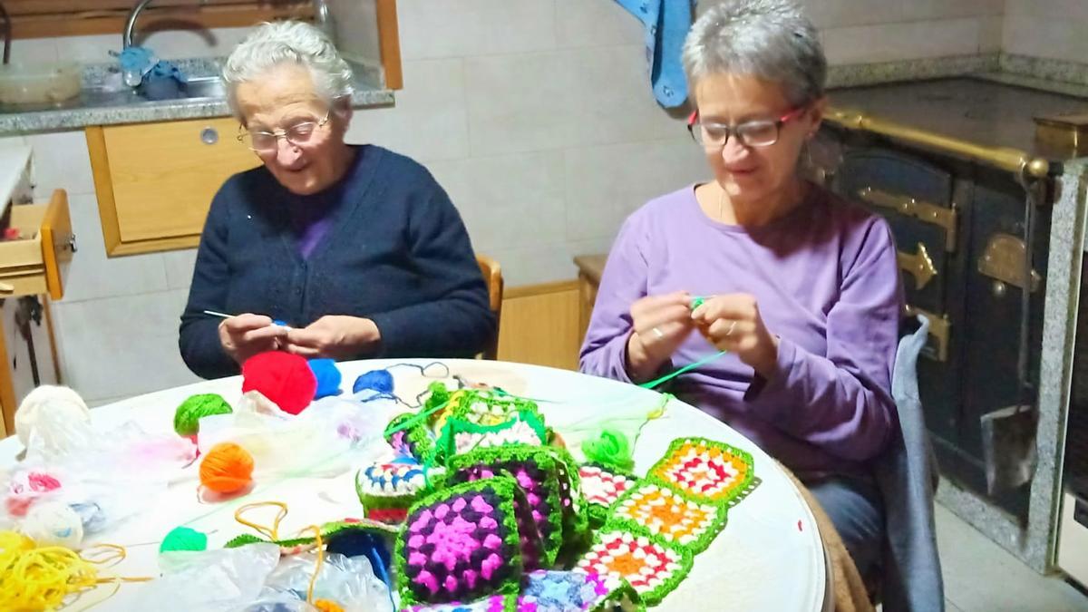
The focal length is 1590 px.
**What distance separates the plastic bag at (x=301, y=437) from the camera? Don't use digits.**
One hundred seventy-nine centimetres.

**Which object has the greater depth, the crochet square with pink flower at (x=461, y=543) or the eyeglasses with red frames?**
The eyeglasses with red frames.

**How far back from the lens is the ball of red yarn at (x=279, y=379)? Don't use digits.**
One hundred eighty-six centimetres.

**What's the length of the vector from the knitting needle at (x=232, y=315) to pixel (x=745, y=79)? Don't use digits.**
Eighty-one centimetres.

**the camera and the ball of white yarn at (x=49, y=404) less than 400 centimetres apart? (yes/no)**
Yes.

